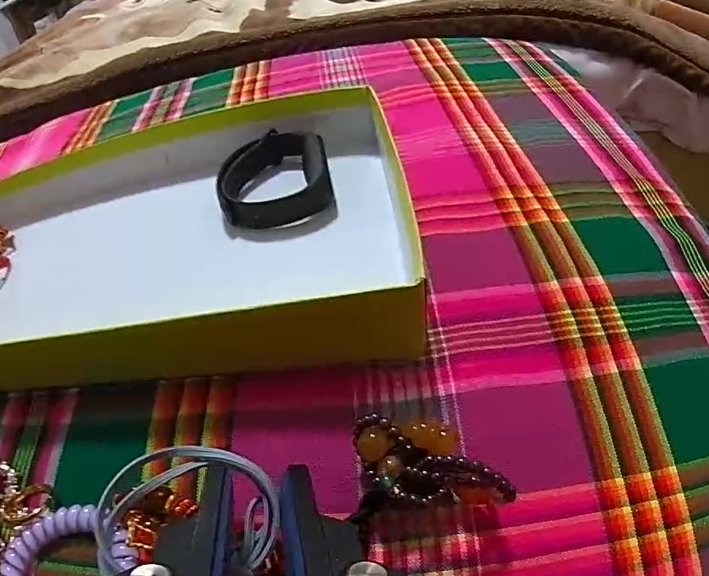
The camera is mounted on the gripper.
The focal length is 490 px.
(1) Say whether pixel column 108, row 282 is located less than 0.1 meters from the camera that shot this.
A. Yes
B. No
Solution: B
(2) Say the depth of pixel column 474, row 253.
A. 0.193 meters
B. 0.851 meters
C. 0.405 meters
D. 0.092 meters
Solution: A
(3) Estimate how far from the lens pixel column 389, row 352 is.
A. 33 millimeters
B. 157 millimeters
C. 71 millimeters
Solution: B
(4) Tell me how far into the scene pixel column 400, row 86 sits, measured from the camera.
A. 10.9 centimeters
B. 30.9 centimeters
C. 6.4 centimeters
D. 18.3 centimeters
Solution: B
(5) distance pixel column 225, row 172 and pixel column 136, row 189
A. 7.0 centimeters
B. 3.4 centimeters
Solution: A
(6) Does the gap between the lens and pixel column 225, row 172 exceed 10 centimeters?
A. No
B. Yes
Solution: B
